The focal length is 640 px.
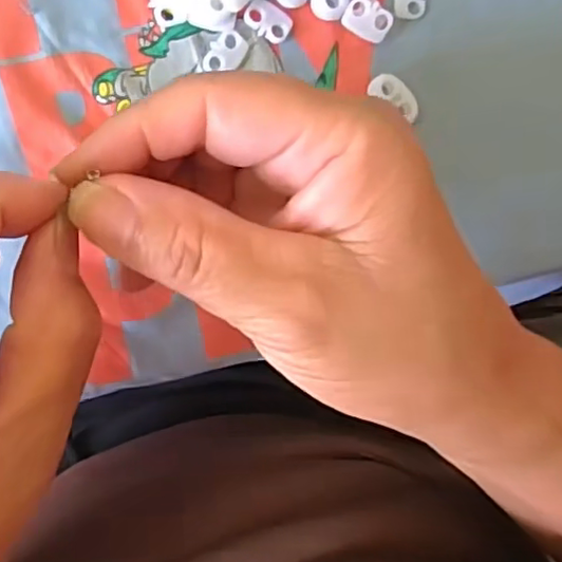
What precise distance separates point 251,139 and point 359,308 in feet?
0.15

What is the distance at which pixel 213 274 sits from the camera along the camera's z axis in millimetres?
143

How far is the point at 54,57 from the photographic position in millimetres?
220

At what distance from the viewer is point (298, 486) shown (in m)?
0.29

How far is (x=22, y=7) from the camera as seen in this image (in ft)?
0.70

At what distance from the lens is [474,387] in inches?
6.49

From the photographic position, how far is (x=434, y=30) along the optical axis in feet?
0.87

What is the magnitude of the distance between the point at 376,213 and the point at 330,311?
0.078 feet

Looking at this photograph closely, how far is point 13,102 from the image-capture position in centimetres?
21.3

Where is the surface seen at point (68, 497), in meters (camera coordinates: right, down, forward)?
(-0.094, 0.095, 0.272)

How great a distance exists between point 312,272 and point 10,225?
0.07 meters

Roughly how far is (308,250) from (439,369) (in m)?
0.04

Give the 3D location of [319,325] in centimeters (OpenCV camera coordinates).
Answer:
(0.7, 1.0, 14.7)

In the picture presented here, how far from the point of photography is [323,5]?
24.8 centimetres

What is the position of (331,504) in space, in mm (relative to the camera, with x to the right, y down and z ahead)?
(18, 94, 285)

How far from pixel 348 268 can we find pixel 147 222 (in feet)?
0.15

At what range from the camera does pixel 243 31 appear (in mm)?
241

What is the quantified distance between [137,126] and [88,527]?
18.8 cm
